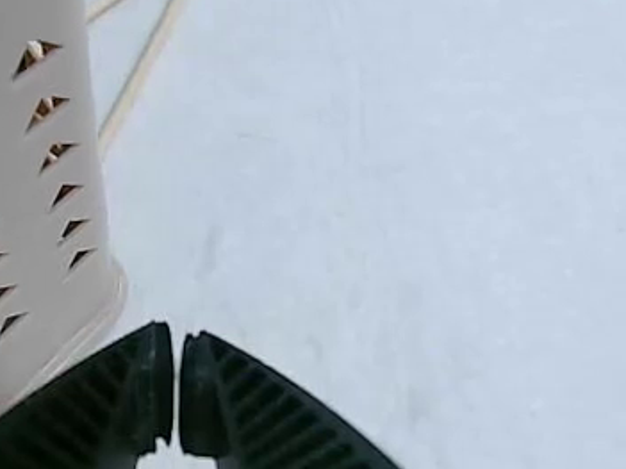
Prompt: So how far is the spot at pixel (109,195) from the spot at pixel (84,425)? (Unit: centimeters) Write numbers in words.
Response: twenty centimetres

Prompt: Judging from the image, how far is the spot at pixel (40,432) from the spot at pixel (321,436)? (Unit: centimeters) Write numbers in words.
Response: four centimetres

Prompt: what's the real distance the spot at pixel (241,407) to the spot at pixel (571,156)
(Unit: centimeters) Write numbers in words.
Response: twenty-six centimetres

